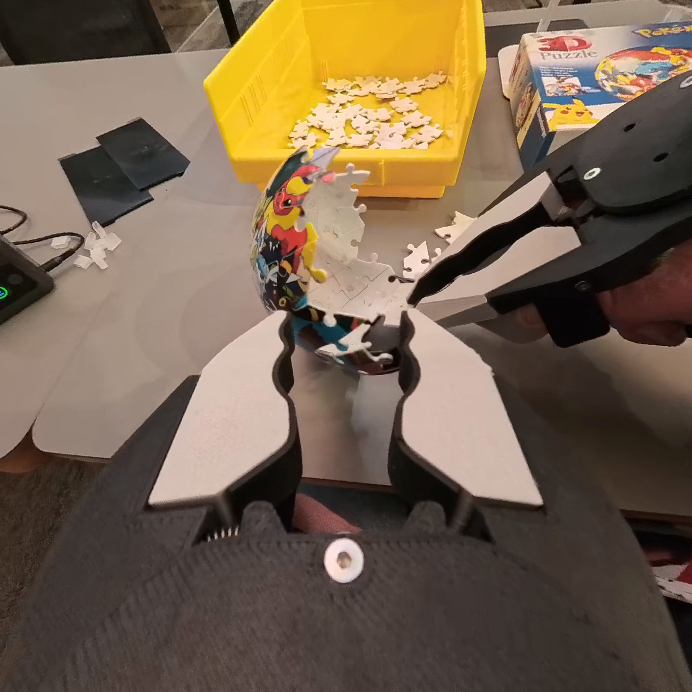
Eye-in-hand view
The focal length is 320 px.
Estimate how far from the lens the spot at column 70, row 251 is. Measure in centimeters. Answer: I'd say 32.2 cm.
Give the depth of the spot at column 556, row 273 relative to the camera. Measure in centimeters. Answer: Roughly 12.5 cm from the viewpoint.
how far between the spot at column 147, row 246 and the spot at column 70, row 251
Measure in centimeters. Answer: Around 7.7 cm, point to point.
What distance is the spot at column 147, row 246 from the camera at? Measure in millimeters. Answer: 324 mm, roughly.
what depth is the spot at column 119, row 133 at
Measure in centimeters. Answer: 45.9 cm or so.
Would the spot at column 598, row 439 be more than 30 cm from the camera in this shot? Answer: no
